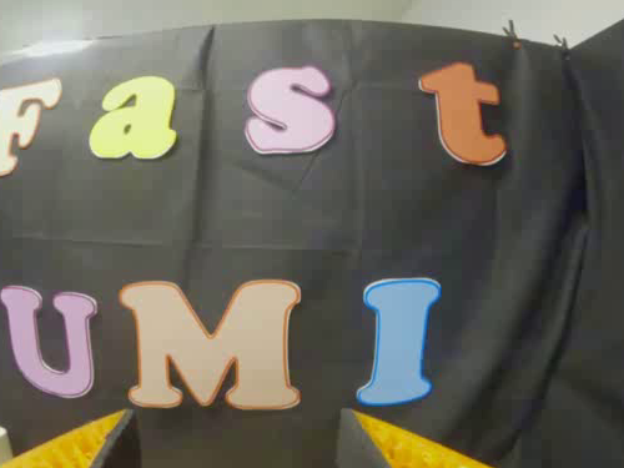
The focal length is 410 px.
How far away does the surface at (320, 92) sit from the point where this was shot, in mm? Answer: about 840 mm
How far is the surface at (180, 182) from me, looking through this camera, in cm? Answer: about 79.6 cm
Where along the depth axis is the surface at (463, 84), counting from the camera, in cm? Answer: about 85.5 cm
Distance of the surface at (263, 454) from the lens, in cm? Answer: about 75.4 cm
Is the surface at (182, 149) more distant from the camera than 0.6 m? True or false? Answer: true
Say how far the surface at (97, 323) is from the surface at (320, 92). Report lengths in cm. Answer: about 75.1 cm
